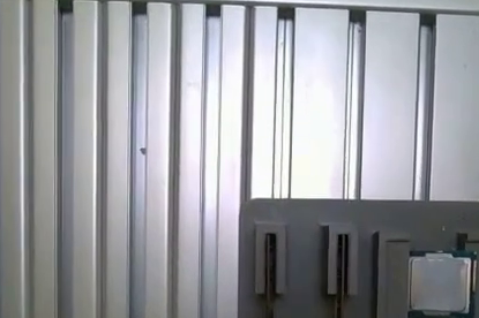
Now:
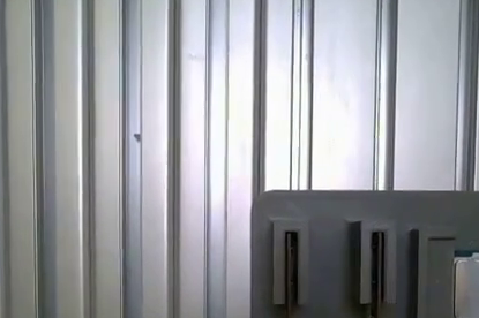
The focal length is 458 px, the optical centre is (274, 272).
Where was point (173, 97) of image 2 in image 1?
[173, 118]
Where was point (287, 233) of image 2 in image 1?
[267, 234]
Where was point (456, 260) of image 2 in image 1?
[411, 259]
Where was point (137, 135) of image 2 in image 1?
[143, 149]
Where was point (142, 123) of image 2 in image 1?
[147, 137]
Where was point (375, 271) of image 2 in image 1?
[340, 267]
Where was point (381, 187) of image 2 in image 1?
[349, 196]
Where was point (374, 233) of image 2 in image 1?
[339, 235]
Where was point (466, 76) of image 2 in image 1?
[423, 102]
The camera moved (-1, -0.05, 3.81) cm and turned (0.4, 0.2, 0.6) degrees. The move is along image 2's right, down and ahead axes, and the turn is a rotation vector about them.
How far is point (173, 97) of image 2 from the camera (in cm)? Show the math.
In image 1: (173, 118)
Lens distortion: small
Without the rotation = (173, 118) rotated by (-0.4, -0.2, -0.6) degrees = (170, 123)
Parallax in y = 123 - 97 = 26 px
Pixels from centre = 123 - 272 = -149 px
Depth = (focal length · move down - pixels from centre · move ahead) / parallax = (458 · (-0.05) - (-149) · 3.81) / 26 = (-22.9 - (-567.69)) / 26 = 544.79 / 26 = 21.0 cm
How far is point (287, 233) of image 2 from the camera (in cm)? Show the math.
In image 1: (267, 234)
Lens distortion: small
Without the rotation = (267, 234) rotated by (-0.4, -0.2, -0.6) degrees = (265, 237)
Parallax in x = 265 - 287 = -22 px
Pixels from centre = 265 - 274 = -9 px
Depth = (focal length · move right - pixels from centre · move ahead) / parallax = (458 · (-1) - (-9) · 3.81) / (-22) = (-458 - (-34.29)) / (-22) = -423.71 / (-22) = 19.3 cm
